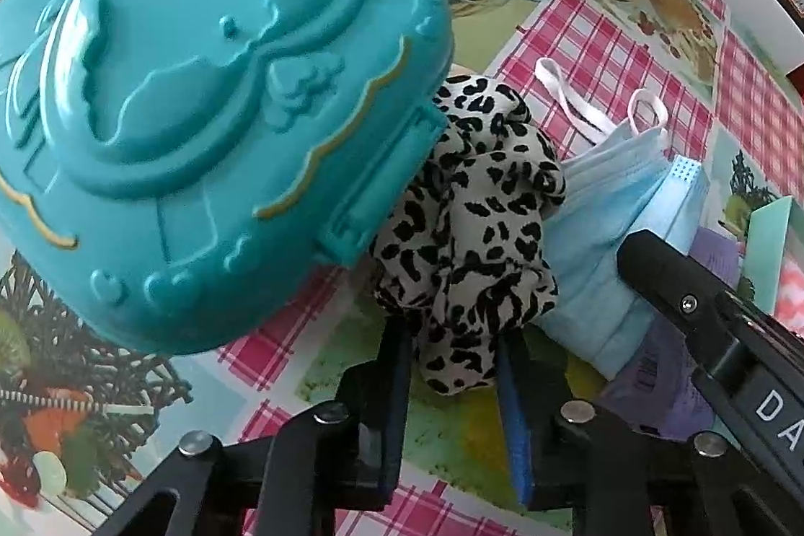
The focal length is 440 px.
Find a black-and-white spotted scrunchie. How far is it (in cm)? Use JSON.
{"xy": [467, 275], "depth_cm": 9.9}
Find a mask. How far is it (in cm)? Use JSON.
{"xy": [623, 187], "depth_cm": 14.9}
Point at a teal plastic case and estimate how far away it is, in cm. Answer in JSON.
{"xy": [190, 112], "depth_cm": 4.5}
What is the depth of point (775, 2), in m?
0.315
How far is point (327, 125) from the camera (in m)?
0.054
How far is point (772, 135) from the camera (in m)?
0.266
